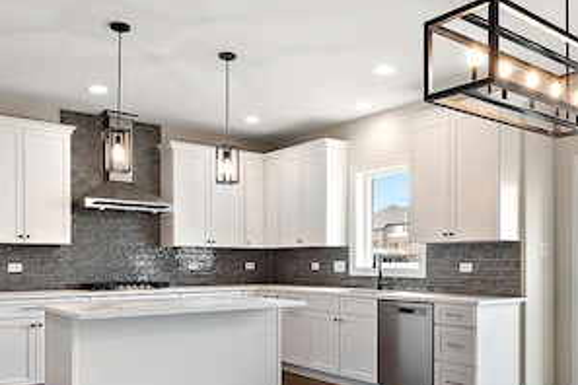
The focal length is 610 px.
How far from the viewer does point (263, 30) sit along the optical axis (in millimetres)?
4146

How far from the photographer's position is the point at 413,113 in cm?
589

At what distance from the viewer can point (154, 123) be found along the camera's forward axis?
6.83 meters

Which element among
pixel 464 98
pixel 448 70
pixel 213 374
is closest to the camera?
pixel 464 98

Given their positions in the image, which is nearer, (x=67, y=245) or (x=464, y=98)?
(x=464, y=98)

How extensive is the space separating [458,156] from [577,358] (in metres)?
1.91

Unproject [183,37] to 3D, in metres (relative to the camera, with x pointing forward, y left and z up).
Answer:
(4.30, 0.70, 1.03)

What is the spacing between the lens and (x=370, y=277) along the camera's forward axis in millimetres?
6282

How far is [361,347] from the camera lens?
5357 mm

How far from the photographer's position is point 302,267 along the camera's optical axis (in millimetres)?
7174

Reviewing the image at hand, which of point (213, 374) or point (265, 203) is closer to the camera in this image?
point (213, 374)

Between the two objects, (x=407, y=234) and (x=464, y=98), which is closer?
(x=464, y=98)

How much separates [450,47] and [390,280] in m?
2.52

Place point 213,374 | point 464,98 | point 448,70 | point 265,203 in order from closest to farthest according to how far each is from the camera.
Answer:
point 464,98
point 213,374
point 448,70
point 265,203

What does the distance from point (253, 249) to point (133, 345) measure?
3.83 metres

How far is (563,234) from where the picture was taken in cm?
496

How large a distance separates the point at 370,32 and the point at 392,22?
20 cm

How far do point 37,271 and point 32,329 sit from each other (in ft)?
2.69

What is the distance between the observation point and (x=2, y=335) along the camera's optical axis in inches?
203

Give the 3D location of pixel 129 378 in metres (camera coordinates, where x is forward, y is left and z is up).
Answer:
(3.75, 0.99, -1.17)

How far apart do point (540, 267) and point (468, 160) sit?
106 cm

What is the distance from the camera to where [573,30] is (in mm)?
4008

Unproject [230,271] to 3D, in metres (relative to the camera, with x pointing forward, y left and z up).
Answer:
(7.32, 0.69, -0.97)
